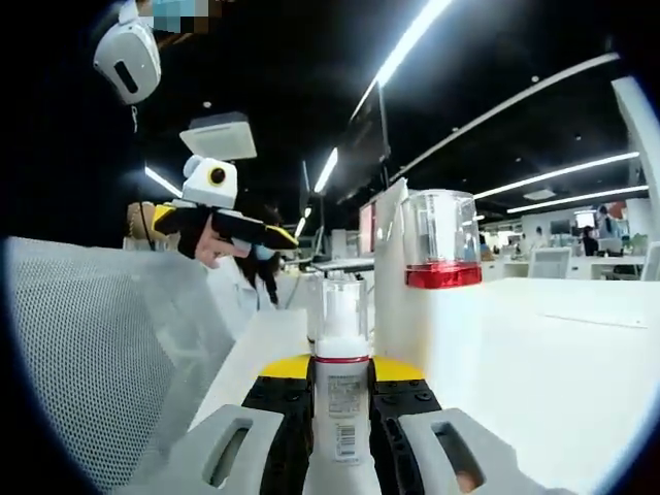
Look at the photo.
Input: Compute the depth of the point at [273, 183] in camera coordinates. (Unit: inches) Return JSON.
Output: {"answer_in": 176.4}
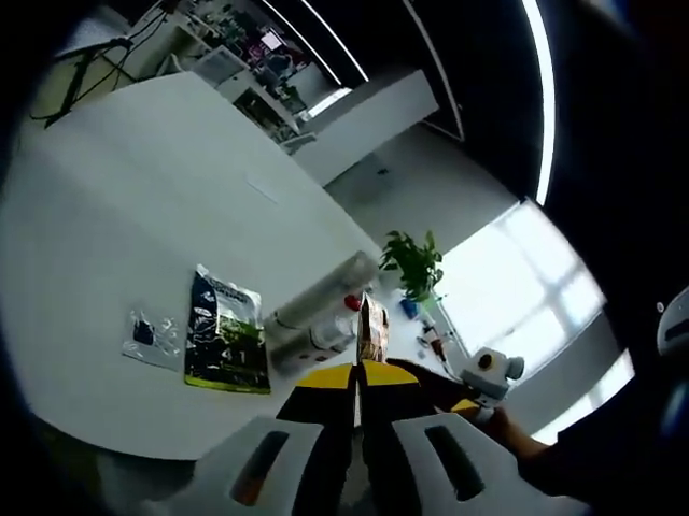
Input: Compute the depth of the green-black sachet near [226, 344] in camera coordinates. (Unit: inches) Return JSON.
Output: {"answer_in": 9.1}
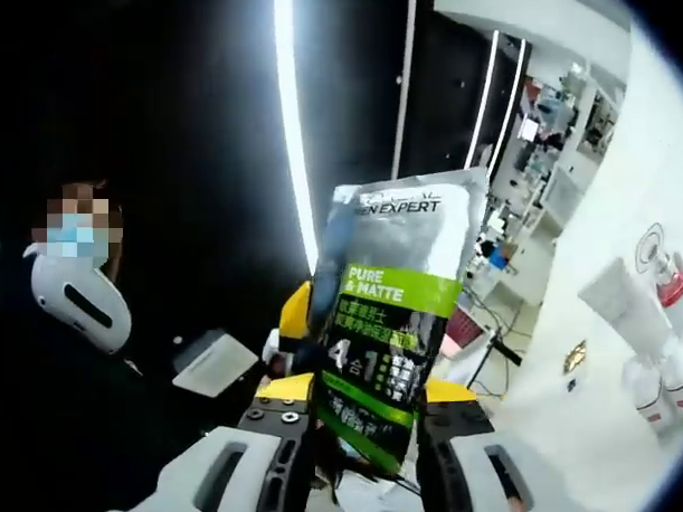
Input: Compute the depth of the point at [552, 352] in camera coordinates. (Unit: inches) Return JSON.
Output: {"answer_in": 13.7}
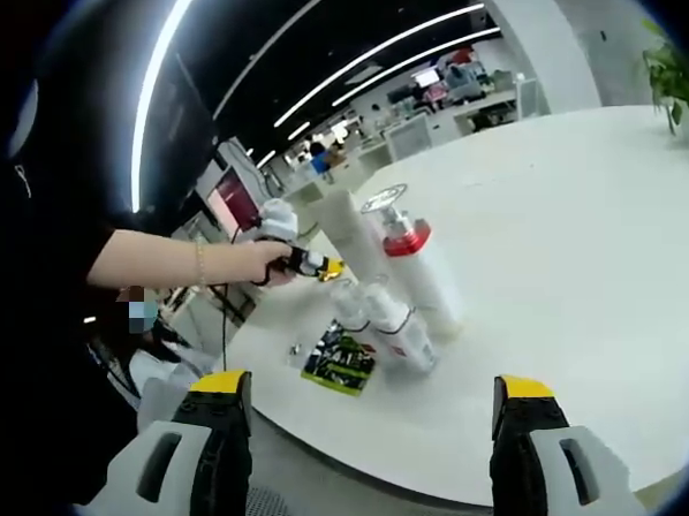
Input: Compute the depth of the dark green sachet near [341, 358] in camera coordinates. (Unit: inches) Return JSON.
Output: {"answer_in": 11.9}
